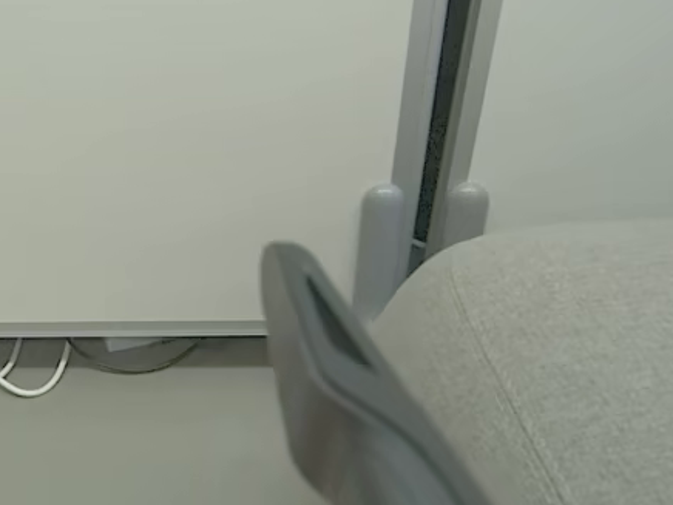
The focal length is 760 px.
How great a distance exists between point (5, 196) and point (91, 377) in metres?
0.250

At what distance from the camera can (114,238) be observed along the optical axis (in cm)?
75.7

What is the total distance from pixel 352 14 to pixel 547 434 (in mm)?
447

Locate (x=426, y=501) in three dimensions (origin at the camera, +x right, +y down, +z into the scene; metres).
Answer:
(0.008, 0.022, 0.073)

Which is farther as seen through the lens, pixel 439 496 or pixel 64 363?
pixel 64 363

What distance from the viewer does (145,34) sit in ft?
2.158

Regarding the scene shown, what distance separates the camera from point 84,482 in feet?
2.349

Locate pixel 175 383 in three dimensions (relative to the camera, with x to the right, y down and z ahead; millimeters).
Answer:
(-182, 152, 858)

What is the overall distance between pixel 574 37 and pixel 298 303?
70.9cm

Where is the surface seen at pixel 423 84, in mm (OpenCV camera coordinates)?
(76, -155, 740)

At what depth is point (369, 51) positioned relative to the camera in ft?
2.335

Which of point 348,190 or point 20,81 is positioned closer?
point 20,81

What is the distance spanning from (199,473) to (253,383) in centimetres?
14.6

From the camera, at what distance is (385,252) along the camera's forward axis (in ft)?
2.687

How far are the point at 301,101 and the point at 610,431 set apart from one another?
1.488 feet

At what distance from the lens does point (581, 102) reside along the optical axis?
0.777 metres

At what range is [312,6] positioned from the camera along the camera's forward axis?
0.679m

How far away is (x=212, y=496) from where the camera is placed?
730 mm

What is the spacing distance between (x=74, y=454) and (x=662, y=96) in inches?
25.90

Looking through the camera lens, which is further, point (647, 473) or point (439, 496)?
point (647, 473)

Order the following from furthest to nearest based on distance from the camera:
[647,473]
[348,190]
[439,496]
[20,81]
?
[348,190] → [20,81] → [647,473] → [439,496]

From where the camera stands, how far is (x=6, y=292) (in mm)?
766

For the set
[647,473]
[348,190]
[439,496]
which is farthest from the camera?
[348,190]
